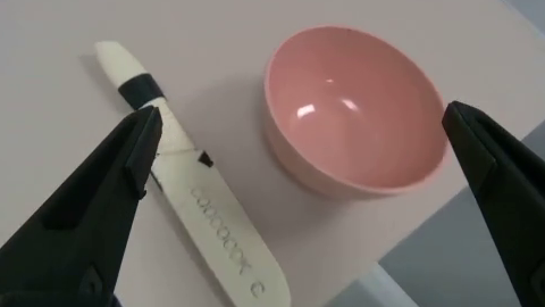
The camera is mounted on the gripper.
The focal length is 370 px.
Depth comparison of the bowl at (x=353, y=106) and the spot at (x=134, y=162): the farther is the bowl at (x=353, y=106).
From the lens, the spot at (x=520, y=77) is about 48 centimetres away.
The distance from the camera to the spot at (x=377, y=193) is 24 centimetres.
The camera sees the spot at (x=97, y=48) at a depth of 31 centimetres.
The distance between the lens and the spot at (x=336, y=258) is 29 centimetres.
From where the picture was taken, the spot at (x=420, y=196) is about 34 centimetres away.
